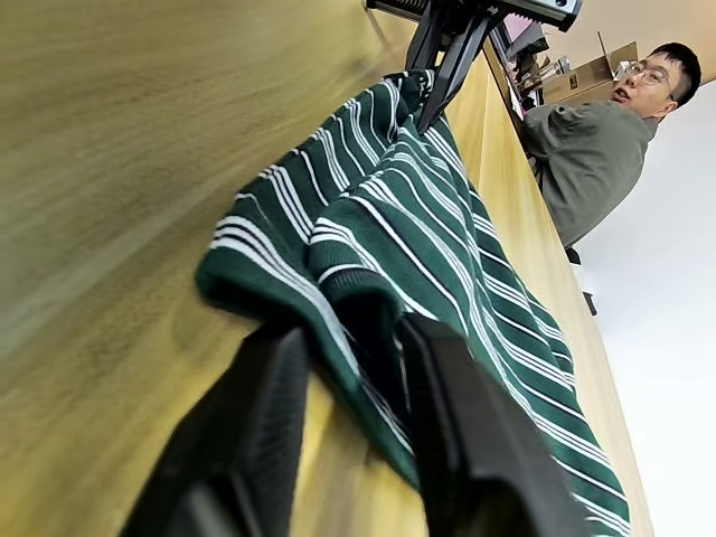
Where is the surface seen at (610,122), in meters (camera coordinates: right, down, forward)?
(0.701, -0.466, 0.941)

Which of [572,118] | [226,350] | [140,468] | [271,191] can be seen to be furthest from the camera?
[572,118]

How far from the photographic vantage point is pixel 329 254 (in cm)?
11.1

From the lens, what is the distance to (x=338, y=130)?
0.155m

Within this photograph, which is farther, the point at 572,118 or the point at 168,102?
the point at 572,118

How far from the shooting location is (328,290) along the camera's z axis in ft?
0.343

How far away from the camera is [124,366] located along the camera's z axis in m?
0.068

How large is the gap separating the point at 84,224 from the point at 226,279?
0.099ft

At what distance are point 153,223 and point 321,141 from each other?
0.085 metres

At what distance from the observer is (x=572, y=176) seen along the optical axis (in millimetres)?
991

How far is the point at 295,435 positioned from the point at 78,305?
0.051 m

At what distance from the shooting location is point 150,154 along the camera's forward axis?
0.085 m

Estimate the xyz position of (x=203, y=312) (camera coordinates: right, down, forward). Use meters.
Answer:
(-0.038, 0.006, 0.083)

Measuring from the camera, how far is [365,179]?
0.499ft

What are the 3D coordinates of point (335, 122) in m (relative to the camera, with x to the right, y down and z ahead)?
(-0.010, -0.077, 0.155)

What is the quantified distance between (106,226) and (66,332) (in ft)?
0.078

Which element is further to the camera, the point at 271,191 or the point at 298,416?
the point at 271,191

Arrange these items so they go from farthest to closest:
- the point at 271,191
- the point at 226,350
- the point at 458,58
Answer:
the point at 458,58 > the point at 271,191 > the point at 226,350

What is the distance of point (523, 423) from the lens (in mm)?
61

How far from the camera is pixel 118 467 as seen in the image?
0.062 meters

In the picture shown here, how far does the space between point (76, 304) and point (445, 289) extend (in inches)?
5.12

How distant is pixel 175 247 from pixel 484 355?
0.510 ft

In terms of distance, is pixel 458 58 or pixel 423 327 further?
pixel 458 58
